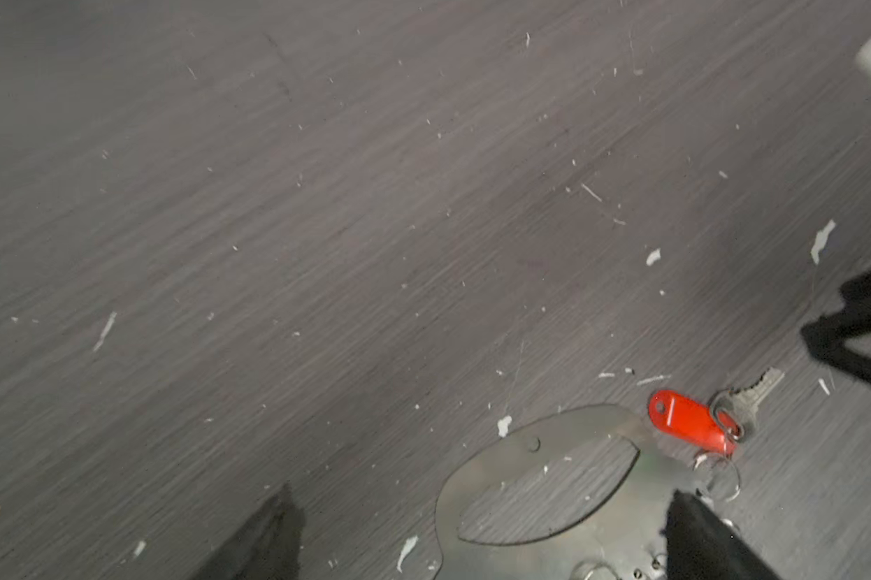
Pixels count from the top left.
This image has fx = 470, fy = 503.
**does the red key tag fall within 40 cm of gripper tips
Answer in JSON.**
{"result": true}

